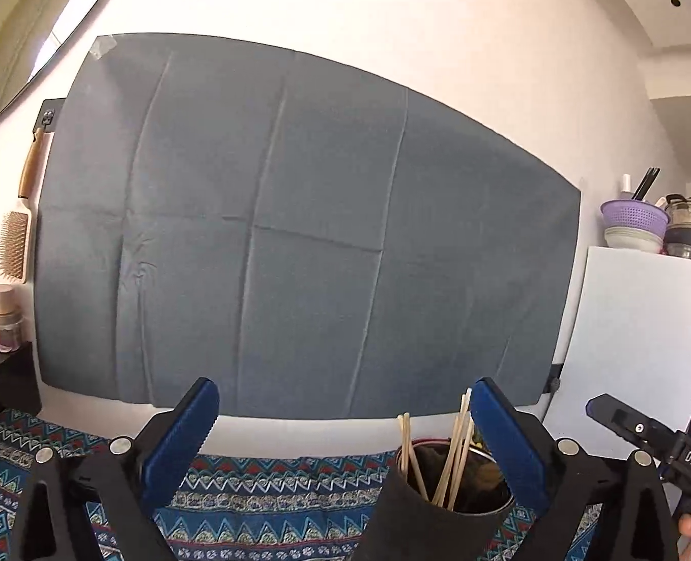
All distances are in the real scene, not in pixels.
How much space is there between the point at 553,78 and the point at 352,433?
1037 mm

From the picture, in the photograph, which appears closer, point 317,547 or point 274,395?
point 317,547

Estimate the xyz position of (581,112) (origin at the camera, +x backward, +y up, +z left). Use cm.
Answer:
(-65.5, 52.6, -72.6)

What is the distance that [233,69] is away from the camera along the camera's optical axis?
0.38 meters

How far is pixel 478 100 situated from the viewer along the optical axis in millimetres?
526

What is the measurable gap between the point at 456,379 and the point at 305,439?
0.32 meters

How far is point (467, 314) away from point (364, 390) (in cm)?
24.7

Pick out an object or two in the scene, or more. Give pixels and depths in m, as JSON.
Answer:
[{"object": "blue patterned cloth", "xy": [263, 516], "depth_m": 0.272}, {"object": "grey cloth", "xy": [293, 226], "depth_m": 0.448}]

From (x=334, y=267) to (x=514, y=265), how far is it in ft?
1.32

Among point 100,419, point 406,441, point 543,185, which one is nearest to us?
point 406,441

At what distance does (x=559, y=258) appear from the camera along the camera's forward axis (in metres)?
0.67

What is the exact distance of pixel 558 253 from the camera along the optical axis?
26.07 inches

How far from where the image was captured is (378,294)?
1.659 ft

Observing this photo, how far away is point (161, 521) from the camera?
211 mm

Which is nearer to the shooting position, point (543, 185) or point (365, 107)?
point (365, 107)

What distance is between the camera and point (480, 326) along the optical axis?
59.3 cm

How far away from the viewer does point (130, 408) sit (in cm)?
39.6

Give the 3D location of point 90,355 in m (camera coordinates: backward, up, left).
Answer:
(-0.367, -0.114, 0.407)
